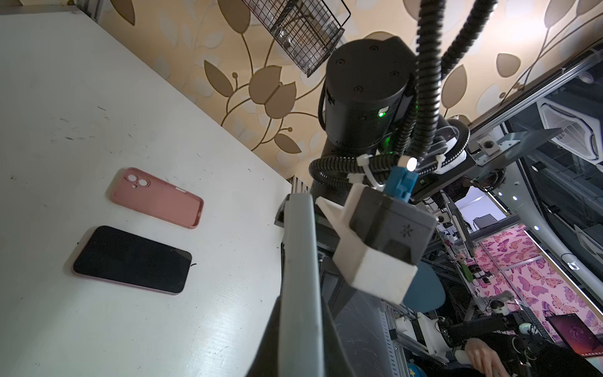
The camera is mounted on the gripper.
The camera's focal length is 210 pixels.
Operator: Let's figure out how wide the empty pink phone case is. No need to be exact. Reply in plain English.
Robot: 8 cm wide.
Operator: Work out how far the empty pink phone case is from the camera's viewpoint. No need to be exact. Reply in plain English.
Robot: Approximately 41 cm.
